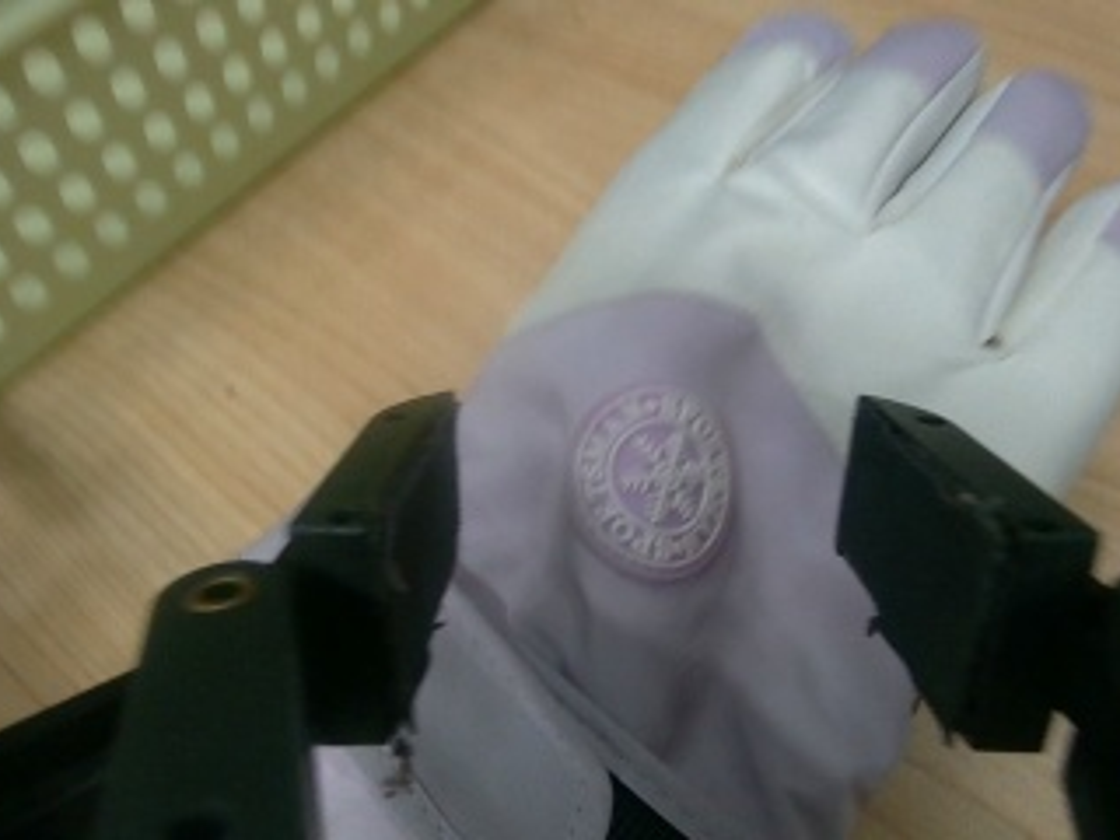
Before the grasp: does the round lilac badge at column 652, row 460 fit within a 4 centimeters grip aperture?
Yes
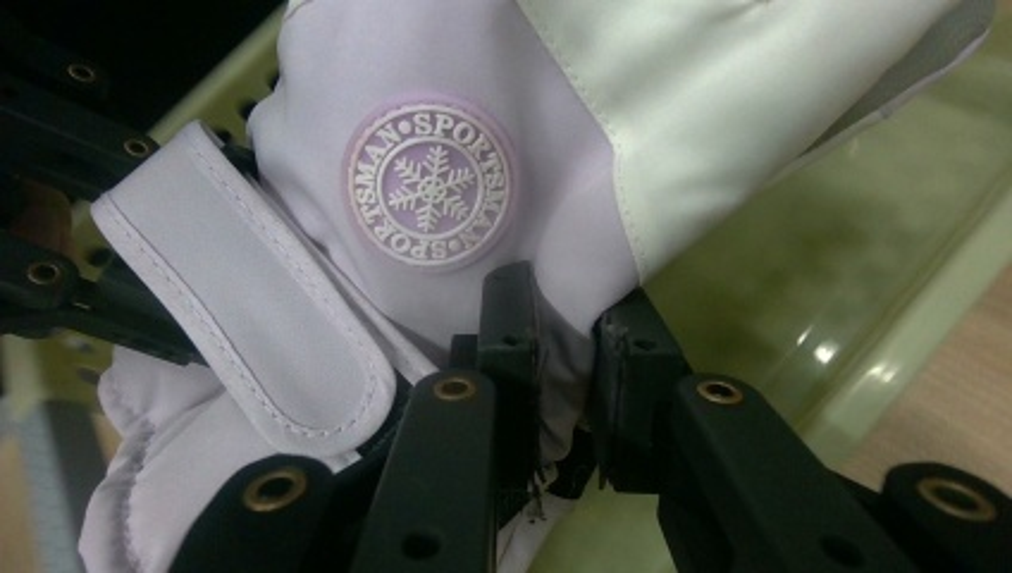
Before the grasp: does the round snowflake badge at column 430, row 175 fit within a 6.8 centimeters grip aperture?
Yes
